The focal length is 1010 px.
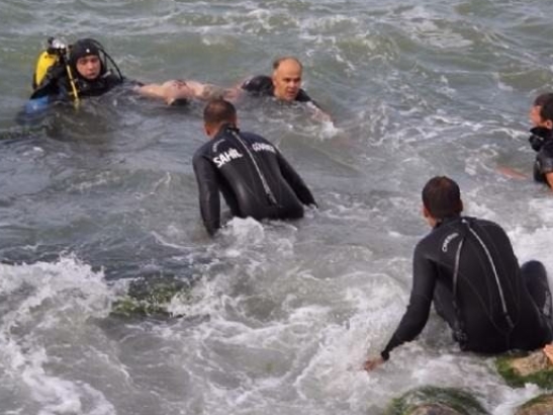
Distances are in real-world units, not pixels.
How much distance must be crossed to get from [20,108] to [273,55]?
3.79 m

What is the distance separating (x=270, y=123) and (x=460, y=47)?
4582mm

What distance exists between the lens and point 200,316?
7.39m

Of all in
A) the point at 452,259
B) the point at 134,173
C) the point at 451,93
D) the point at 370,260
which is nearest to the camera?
the point at 452,259

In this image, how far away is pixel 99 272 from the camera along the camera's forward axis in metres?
8.04

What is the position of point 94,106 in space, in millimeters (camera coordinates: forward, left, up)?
(12057, 2179, 1205)

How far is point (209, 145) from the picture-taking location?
857cm

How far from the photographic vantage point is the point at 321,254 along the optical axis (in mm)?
8424

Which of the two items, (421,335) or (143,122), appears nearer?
(421,335)

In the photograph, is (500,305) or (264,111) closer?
(500,305)

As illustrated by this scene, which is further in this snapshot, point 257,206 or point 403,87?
point 403,87

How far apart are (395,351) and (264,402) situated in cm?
100

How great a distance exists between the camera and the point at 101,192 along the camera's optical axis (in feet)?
32.6

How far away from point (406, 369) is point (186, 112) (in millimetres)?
6332

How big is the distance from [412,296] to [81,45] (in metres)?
6.60

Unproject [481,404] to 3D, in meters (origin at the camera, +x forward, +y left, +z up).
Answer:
(6.03, -1.22, -1.17)

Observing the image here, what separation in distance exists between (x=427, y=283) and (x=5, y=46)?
9.80 metres

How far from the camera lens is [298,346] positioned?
695 centimetres

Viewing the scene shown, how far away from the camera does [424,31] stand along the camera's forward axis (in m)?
15.6

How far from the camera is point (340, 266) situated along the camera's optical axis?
26.9 ft

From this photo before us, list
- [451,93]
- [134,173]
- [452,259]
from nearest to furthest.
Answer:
[452,259], [134,173], [451,93]

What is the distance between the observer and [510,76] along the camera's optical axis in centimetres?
1387

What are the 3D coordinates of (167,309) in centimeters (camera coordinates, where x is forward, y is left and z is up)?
(749, 81, -75)
